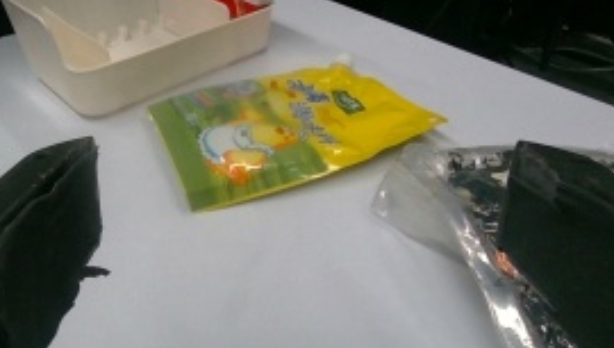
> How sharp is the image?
The image is somewhat soft and grainy, with little fine detail.
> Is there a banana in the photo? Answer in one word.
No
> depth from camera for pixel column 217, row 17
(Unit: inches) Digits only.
17.9
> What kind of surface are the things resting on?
They are resting on a plain white, flat surface that looks like a tabletop.
